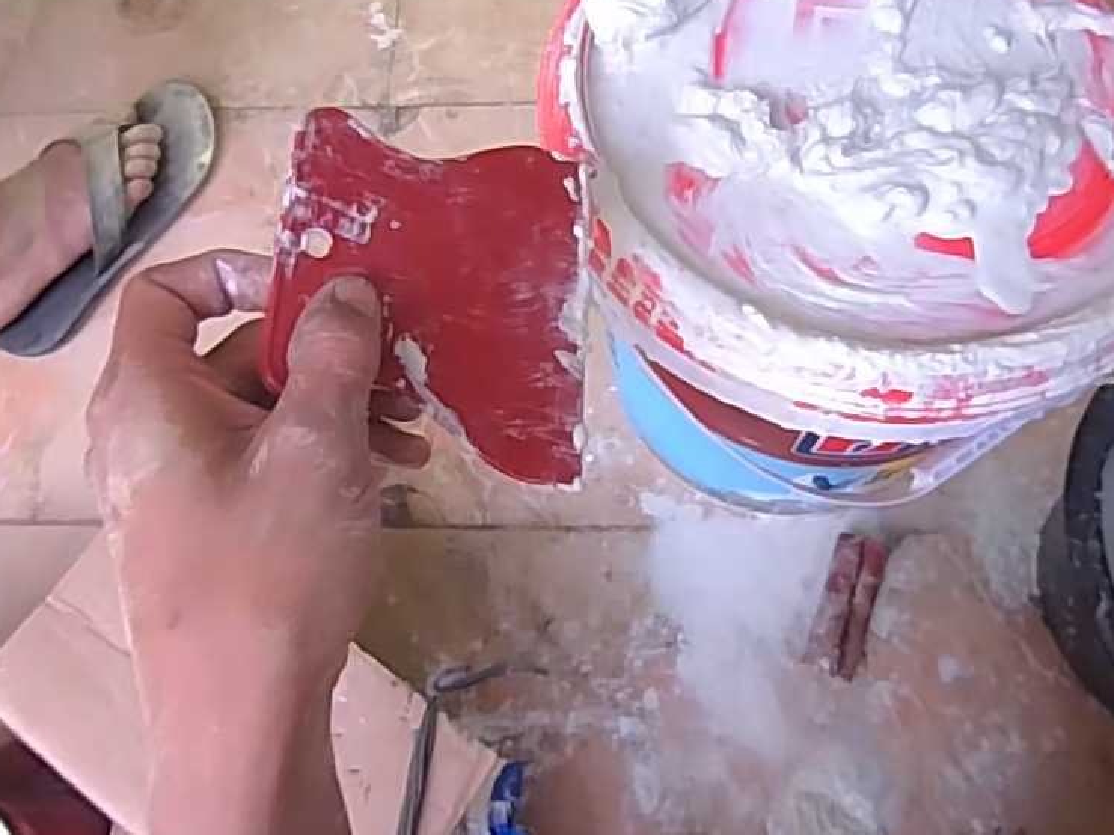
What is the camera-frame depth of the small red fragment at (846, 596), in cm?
63.2
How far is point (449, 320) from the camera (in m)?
0.296
